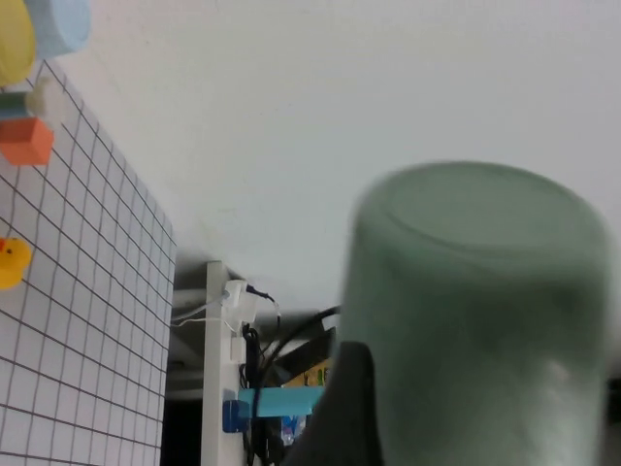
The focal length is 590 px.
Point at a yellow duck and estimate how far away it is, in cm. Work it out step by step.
Pixel: (16, 254)
Edges: (16, 238), (16, 284)
Apparent span = 284 - 238 = 46 px
True span ≈ 4.5 cm
Distance = focal length * true span / apparent span = 590 * 4.5 / 46 = 57.7 cm
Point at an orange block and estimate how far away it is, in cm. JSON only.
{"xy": [26, 140], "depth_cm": 59.2}
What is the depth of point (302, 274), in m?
1.31
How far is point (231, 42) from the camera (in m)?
0.69
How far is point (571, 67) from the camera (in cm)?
73.4
